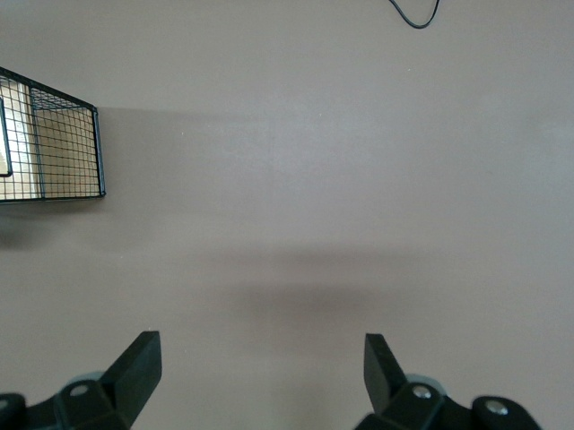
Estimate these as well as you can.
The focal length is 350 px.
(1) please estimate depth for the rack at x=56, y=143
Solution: Approximately 58.0 centimetres.
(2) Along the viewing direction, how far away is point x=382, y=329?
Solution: About 61.8 centimetres.
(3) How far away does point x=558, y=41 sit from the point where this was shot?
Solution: About 56.4 centimetres.
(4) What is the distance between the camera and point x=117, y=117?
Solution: Somewhere near 59.6 centimetres.
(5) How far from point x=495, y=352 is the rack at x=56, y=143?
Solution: Looks like 84.8 centimetres.
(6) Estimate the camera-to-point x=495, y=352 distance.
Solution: It's 61.6 centimetres away.
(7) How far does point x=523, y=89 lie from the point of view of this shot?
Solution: 57.3 centimetres.
